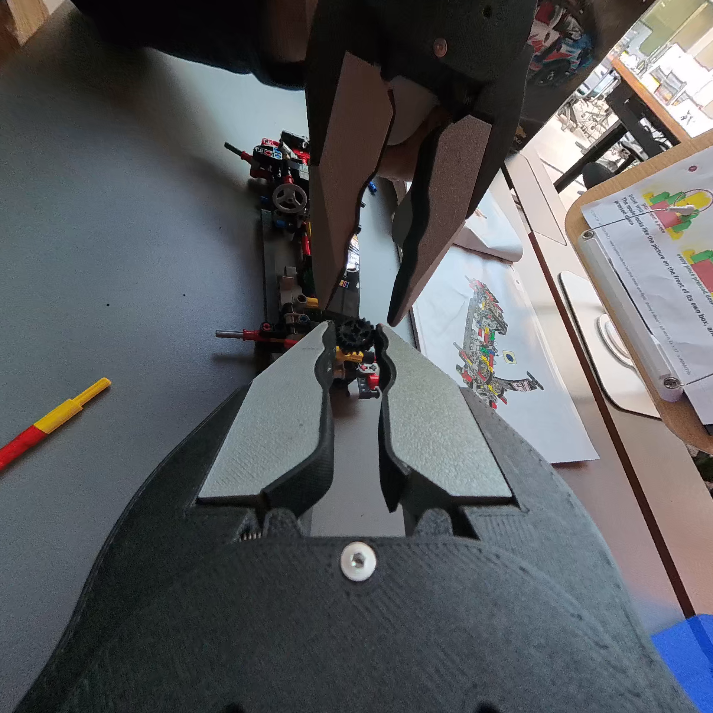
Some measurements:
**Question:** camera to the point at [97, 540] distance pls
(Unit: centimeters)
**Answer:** Its depth is about 13.3 centimeters.

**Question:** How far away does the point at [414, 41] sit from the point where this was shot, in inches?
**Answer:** Approximately 4.5 inches.

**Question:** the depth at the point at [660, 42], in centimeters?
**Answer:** Roughly 378.0 centimeters.

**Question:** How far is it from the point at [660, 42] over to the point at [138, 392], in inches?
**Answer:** 263.1 inches or so.

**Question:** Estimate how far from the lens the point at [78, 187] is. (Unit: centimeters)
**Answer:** It's roughly 19.6 centimeters from the lens.

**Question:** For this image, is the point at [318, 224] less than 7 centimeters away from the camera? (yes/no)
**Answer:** No.

